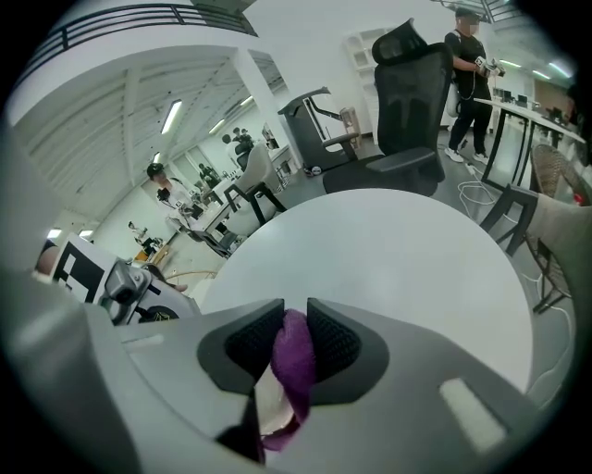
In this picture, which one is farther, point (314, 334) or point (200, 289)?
point (200, 289)

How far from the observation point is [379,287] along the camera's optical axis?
144 mm

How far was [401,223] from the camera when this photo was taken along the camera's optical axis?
0.581ft

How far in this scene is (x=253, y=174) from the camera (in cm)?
98.4

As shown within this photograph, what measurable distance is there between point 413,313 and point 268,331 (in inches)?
5.68

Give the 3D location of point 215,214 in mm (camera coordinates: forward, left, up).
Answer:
(1251, 772, 167)

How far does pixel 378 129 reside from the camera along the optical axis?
69.1 cm

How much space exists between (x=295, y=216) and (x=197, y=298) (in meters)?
0.624

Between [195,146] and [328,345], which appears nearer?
[328,345]

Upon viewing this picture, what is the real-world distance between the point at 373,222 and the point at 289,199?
6.233 feet

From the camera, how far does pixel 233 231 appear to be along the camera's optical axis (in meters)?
0.925

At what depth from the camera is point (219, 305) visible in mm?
234

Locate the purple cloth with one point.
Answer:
[295, 368]

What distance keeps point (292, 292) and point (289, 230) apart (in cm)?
12.7

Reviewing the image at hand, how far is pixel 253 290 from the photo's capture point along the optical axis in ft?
0.741

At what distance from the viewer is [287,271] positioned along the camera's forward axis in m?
0.223

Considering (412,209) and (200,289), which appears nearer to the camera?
(412,209)

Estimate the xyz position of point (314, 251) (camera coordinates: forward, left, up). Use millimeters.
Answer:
(224, -31, -32)
